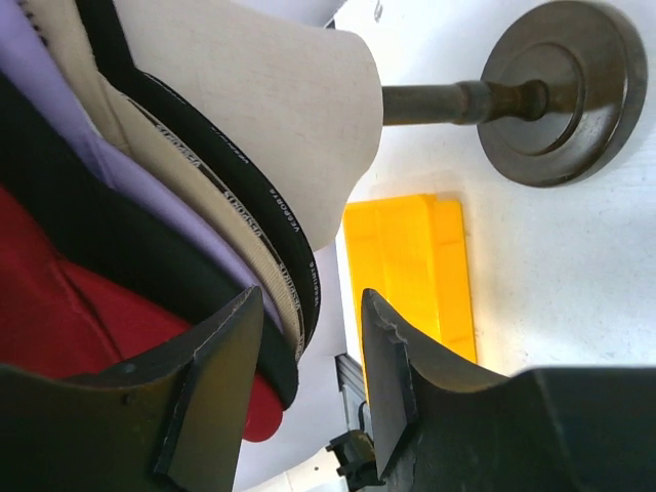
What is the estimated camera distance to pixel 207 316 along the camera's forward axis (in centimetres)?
16.6

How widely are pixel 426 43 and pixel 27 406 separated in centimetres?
56.1

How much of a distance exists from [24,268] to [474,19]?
460mm

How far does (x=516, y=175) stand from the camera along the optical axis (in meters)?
0.38

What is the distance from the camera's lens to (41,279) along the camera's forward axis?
0.481 ft

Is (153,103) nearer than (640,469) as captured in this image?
No

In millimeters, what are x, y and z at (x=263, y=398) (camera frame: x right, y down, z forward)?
(-29, 65, 178)

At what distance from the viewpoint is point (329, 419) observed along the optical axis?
1027 mm

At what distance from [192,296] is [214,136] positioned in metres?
0.07

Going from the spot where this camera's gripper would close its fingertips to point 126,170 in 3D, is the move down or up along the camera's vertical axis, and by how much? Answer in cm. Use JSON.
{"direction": "up", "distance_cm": 4.7}

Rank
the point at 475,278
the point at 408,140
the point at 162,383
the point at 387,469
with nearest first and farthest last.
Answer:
the point at 162,383, the point at 387,469, the point at 475,278, the point at 408,140

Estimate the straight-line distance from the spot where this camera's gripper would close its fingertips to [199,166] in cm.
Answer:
6.6

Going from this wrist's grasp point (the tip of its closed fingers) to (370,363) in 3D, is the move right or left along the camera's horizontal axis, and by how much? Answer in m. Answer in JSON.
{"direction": "right", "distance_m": 0.019}

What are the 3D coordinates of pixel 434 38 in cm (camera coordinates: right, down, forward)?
(12.9, -26.0, 48.5)

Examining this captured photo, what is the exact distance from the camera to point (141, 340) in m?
0.16

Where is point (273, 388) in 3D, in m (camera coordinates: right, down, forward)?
(-0.025, 0.061, 0.178)

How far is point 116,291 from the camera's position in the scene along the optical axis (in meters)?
0.15

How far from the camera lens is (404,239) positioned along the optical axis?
0.62 m

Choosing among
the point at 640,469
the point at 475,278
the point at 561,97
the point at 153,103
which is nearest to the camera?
the point at 640,469

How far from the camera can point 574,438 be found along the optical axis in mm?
31

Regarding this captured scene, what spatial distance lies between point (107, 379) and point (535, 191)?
0.41 meters

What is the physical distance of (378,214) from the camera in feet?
2.20

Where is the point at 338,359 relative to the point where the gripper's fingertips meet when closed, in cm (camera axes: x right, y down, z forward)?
(3.3, 25.5, 86.9)

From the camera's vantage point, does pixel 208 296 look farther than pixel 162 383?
Yes

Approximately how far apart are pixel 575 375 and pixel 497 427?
0.01m

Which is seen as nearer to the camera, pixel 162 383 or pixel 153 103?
pixel 162 383

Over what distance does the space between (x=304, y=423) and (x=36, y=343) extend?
0.94m
